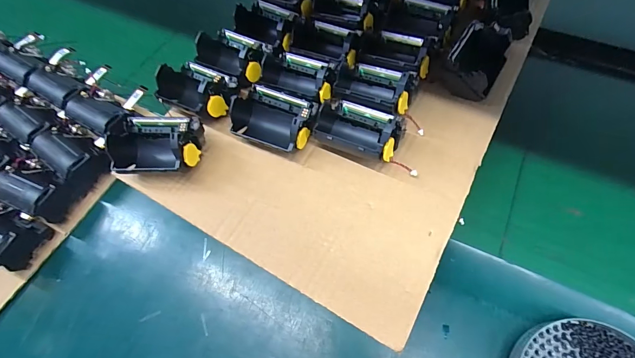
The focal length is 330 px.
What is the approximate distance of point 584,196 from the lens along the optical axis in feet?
1.139

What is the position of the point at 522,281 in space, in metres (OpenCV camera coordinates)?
(0.181, 0.090, 0.292)

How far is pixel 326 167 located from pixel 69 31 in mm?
425

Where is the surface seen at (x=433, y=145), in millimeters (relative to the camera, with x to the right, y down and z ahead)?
(110, -32, 314)

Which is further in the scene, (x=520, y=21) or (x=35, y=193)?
(x=520, y=21)

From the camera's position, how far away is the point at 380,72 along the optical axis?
335mm

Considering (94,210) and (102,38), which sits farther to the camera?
(102,38)

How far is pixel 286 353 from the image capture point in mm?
283

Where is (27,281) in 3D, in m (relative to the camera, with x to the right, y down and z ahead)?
(-0.283, 0.100, 0.322)

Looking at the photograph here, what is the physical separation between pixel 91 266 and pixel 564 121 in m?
0.552

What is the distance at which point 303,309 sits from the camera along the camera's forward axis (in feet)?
0.978

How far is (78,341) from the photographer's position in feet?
0.994

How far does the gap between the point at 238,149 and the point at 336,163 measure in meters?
0.095

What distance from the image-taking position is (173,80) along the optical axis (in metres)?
0.336

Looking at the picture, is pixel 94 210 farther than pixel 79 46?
No

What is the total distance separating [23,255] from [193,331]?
0.598ft

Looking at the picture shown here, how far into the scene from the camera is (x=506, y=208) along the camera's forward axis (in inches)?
13.29

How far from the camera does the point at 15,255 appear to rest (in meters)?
0.310

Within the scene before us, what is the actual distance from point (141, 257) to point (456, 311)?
30.2 centimetres

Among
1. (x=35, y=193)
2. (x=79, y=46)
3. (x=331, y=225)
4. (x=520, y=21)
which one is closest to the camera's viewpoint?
(x=331, y=225)

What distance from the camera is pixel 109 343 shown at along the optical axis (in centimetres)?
29.9

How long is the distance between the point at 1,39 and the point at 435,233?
1.870 ft

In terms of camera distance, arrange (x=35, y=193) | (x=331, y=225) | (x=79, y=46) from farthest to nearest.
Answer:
(x=79, y=46) > (x=35, y=193) > (x=331, y=225)
